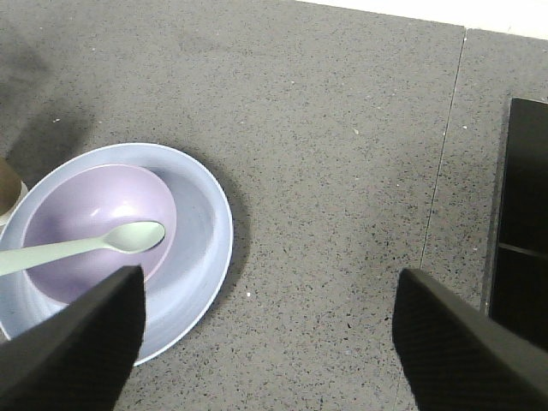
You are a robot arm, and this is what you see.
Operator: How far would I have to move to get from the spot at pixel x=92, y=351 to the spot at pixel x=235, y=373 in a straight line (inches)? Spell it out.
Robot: Twelve inches
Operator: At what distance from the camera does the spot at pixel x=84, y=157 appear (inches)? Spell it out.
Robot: Eighteen inches
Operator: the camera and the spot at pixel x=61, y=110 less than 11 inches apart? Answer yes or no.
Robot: No
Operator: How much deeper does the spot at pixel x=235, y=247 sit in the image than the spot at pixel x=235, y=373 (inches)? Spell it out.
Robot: Two inches
